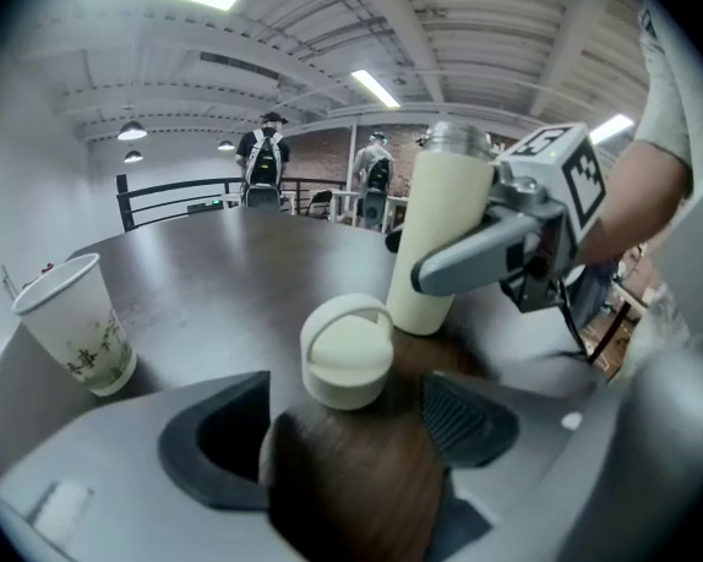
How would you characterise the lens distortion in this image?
Strong wide-angle, fisheye-style distortion.
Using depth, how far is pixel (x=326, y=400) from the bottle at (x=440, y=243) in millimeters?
134 millimetres
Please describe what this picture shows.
A gripper holds an open cream-coloured bottle upright on a dark table beside its looped lid and a paper cup, while another gripper's jaws are open in the foreground and two people wearing backpacks stand in the background.
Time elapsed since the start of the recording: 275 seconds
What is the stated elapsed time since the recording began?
The stated elapsed time is 275 seconds.
